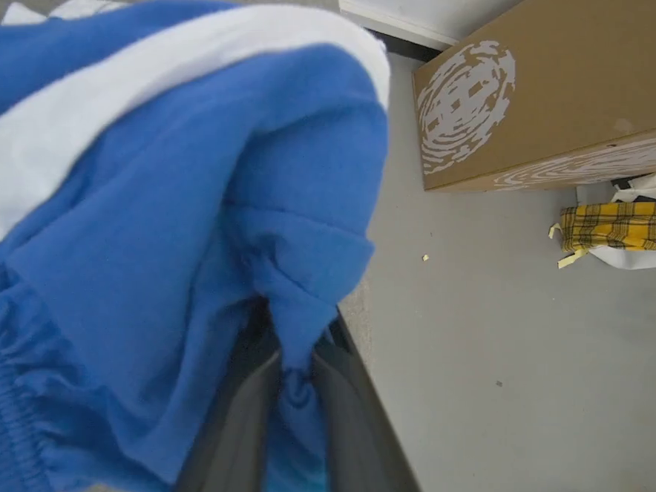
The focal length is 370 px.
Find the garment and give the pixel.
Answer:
(122,207)

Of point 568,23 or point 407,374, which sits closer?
point 568,23

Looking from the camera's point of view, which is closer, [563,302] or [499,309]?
[499,309]

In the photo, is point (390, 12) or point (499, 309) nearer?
point (390, 12)

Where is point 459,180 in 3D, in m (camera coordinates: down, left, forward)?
(-0.116, -0.231, 0.670)

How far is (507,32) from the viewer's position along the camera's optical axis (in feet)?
1.866

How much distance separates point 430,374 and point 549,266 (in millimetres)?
432

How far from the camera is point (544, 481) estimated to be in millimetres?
806

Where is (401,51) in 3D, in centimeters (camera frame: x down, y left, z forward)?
(-39.8, -14.9, 76.3)

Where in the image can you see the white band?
(48, 140)

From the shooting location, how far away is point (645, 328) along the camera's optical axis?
1.061m

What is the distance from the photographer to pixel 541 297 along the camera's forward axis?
0.871m

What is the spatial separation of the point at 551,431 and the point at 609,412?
249mm

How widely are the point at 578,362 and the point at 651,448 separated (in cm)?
41.2

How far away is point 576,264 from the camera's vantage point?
37.46 inches

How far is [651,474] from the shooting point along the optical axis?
1.021 metres

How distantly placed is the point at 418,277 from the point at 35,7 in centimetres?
63.5

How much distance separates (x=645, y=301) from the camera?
42.19 inches

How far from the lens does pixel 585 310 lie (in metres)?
0.951
